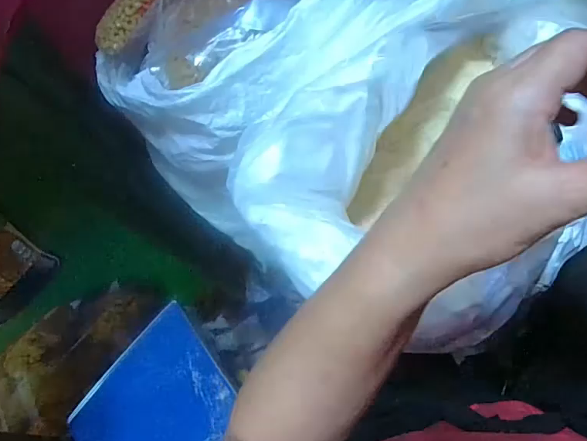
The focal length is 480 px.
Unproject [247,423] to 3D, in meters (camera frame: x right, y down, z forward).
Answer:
(-0.036, 0.125, 0.285)

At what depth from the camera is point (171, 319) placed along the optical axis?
682 mm

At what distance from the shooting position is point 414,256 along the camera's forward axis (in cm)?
18.8

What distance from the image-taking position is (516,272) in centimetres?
36.8

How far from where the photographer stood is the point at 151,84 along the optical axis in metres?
0.476

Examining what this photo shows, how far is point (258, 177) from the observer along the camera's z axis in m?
0.389

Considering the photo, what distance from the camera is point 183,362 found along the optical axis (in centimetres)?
64.4

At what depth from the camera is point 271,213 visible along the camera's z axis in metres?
0.390

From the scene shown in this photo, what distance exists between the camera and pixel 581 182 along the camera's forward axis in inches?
5.94

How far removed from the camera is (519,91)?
159 mm
